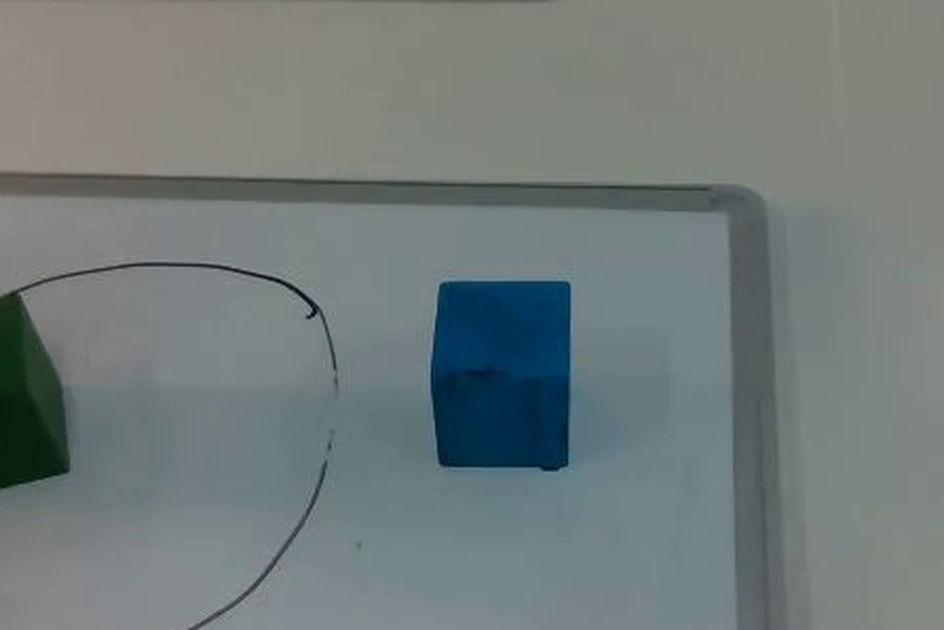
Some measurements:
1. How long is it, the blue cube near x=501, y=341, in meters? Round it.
0.07 meters.
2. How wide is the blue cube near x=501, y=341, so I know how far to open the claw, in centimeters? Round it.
5 centimeters.
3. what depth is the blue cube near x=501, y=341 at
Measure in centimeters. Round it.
46 centimeters.
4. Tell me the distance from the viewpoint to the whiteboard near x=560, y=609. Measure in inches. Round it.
17 inches.
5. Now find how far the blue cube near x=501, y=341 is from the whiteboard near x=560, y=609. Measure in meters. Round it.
0.10 meters.
